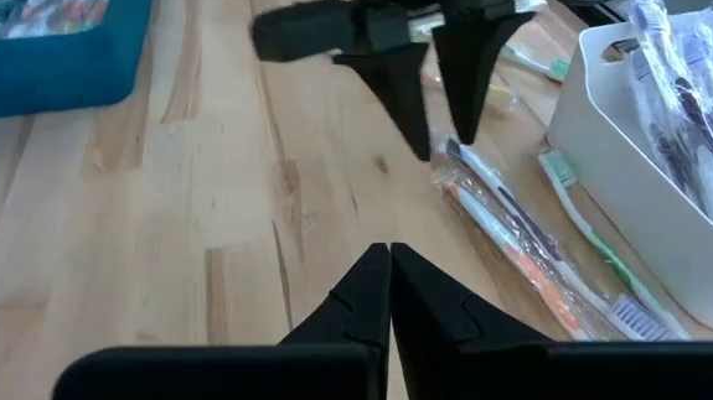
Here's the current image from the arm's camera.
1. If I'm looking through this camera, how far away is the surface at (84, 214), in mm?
Approx. 266 mm
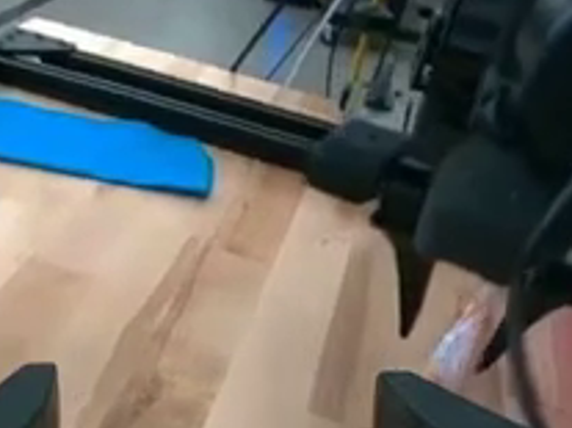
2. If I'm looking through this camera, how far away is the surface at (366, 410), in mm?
Approx. 465 mm
